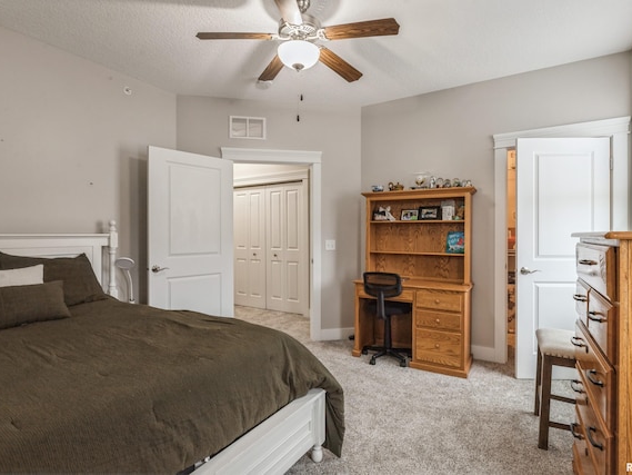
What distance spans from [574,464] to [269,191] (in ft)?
15.9

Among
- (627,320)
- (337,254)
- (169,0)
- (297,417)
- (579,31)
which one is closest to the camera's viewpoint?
(627,320)

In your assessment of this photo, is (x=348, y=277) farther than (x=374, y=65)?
Yes

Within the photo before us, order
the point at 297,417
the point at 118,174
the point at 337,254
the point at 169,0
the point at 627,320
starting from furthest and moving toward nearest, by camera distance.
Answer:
the point at 337,254 > the point at 118,174 > the point at 169,0 > the point at 297,417 > the point at 627,320

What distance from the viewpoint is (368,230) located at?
152 inches

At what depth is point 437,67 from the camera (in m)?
3.24

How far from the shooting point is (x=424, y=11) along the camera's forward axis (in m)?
2.42

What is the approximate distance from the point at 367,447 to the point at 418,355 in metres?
1.45

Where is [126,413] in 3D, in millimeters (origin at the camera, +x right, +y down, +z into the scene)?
(-556, 514, 1061)

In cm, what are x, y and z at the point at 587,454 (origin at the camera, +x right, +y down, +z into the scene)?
(111, 89, 153)

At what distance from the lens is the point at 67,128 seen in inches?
115

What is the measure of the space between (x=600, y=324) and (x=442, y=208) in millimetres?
2378

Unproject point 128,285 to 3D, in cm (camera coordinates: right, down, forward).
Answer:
(-174, 44, 335)

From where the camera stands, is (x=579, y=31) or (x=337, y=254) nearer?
(x=579, y=31)

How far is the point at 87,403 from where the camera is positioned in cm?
102

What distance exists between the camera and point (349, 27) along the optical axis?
2127 millimetres

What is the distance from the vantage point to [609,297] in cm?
126

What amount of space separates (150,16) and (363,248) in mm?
2920

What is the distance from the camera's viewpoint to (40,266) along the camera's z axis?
2.24 m

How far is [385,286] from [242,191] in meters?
3.53

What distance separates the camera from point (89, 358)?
4.49 ft

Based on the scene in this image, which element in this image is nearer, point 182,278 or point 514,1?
point 514,1

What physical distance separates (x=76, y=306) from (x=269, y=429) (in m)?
1.59
